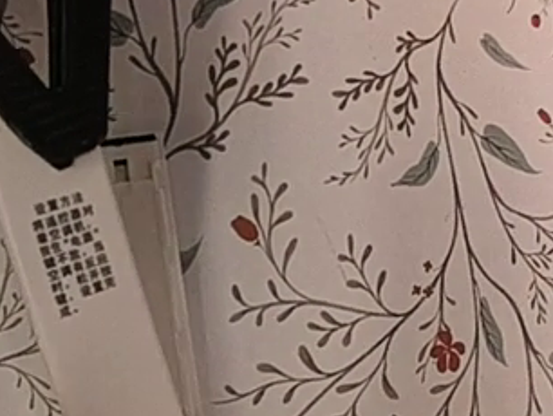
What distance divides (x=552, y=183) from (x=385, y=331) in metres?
0.103

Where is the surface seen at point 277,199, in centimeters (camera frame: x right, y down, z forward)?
(0.0, -0.3, 22.4)

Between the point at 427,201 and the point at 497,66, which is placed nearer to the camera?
the point at 427,201

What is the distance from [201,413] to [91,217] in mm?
93

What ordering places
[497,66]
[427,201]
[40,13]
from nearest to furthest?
[40,13]
[427,201]
[497,66]

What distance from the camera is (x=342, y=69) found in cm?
24.1

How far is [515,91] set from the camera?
0.261 m

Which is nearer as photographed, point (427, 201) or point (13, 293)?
point (13, 293)

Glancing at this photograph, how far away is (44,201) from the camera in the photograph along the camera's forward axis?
5.18 inches

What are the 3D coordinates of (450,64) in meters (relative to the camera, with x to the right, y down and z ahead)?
(0.076, -0.060, 0.255)

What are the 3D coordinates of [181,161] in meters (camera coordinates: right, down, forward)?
(-0.034, -0.016, 0.218)

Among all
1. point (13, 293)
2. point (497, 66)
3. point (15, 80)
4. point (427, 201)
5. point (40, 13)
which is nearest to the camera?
point (15, 80)

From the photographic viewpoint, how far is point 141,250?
183mm

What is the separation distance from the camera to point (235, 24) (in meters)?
0.235

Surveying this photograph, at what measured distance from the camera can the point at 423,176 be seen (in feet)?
0.789

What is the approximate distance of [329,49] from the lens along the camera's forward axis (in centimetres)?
24.2

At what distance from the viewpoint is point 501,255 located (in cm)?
24.2

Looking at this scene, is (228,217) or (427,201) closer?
(228,217)

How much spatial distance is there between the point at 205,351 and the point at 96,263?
3.15 inches

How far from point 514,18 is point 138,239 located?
0.668ft

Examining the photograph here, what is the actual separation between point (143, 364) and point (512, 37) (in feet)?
0.728

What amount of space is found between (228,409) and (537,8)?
0.231 meters

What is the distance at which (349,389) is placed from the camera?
0.216 m
